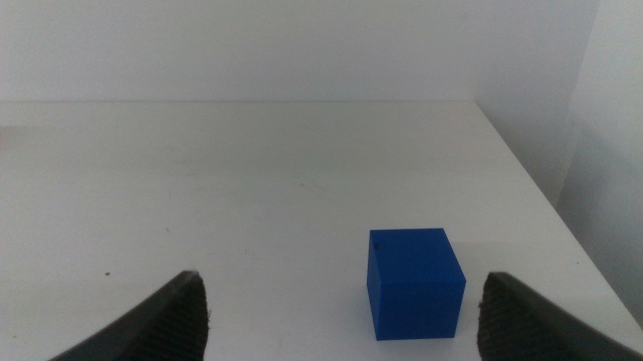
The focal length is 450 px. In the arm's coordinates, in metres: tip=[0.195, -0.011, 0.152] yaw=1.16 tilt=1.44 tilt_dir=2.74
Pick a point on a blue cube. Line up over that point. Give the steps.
Blue cube: at (415, 287)
Spot straight below the gripper: below the picture
Error right in the picture ≈ 0.046 m
Error up in the picture ≈ 0.112 m
Picture right, in the arm's axes = (cos(yaw), sin(yaw)) = (cos(1.16), sin(1.16)) = (0.399, 0.917)
Picture up, in the arm's axes = (-sin(yaw), cos(yaw)) = (-0.917, 0.399)
Move = error right × picture right + error up × picture up = 0.046 × (0.399, 0.917) + 0.112 × (-0.917, 0.399) = (-0.084, 0.087) m
New position = tip + move = (0.195, -0.011) + (-0.084, 0.087) = (0.111, 0.076) m
Length of the move = √((-0.084)² + 0.087²) = 0.121 m
Lined up already (within 0.02 m)? 0.121 ≥ 0.02, so no
